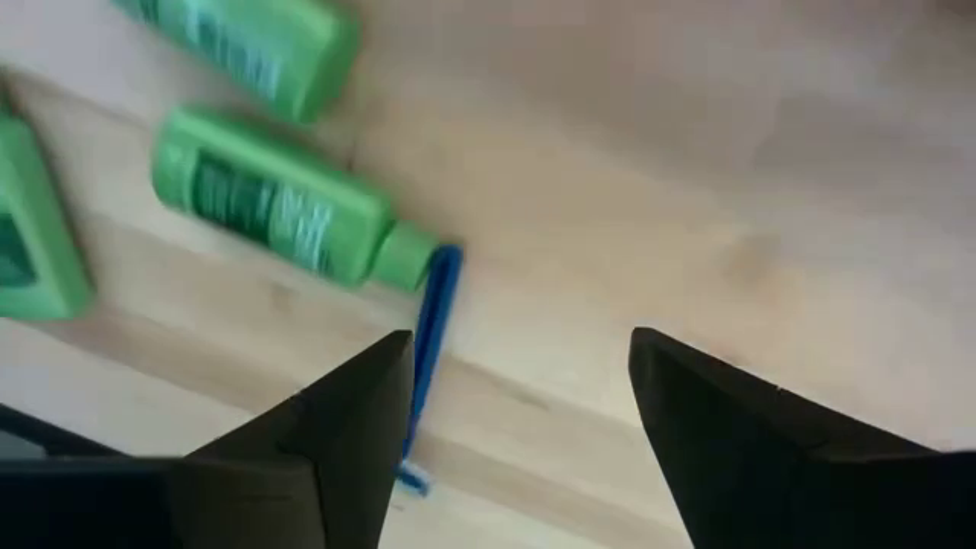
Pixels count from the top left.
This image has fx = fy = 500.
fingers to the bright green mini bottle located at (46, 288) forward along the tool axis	8.7 centimetres
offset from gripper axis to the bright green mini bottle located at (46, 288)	Left by 18.7 centimetres, then down by 2.0 centimetres
